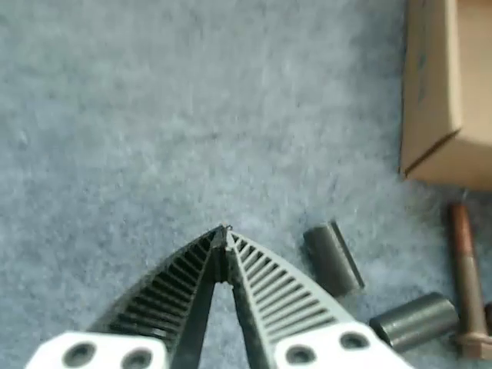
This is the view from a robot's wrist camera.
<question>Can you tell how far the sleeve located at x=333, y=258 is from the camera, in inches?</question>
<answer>6.3 inches.</answer>
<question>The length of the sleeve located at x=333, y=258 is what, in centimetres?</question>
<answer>3.3 centimetres.</answer>
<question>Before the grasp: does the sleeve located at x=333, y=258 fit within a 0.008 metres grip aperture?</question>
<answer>No.</answer>
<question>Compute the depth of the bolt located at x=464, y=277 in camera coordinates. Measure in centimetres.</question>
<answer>16.3 centimetres.</answer>
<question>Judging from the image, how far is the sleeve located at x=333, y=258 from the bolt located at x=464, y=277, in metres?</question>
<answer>0.063 metres.</answer>
